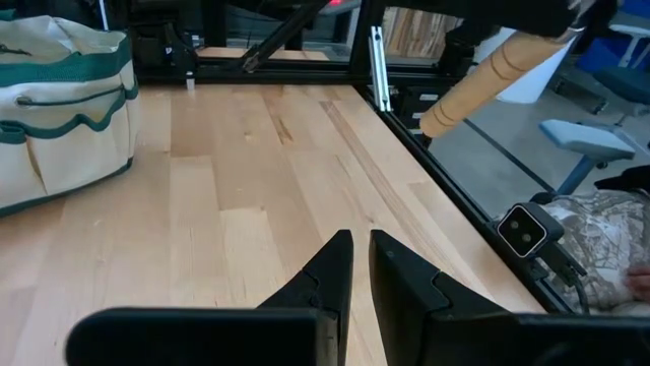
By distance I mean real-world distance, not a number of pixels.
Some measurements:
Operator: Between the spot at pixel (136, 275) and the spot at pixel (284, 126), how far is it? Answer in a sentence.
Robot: distance from the spot at pixel (284, 126) to the spot at pixel (136, 275) is roughly 11.6 inches
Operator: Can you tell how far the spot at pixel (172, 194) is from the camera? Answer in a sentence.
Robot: Along the camera's viewing axis, the spot at pixel (172, 194) is 13.9 inches out.
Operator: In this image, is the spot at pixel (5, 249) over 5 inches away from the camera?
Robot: yes
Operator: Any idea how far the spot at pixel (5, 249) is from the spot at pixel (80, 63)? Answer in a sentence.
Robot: The Euclidean distance from the spot at pixel (5, 249) to the spot at pixel (80, 63) measures 6.6 inches.
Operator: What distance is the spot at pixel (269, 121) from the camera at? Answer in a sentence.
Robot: Along the camera's viewing axis, the spot at pixel (269, 121) is 19.8 inches out.
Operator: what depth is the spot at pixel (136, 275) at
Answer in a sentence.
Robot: The estimated depth of the spot at pixel (136, 275) from the camera is 10.8 inches.
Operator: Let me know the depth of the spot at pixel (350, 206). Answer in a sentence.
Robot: The distance from the camera to the spot at pixel (350, 206) is 15.1 inches.
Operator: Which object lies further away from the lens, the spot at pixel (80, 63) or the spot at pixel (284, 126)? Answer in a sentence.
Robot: Comparing how far the spot at pixel (80, 63) and the spot at pixel (284, 126) are from the camera, the farther is the spot at pixel (284, 126).
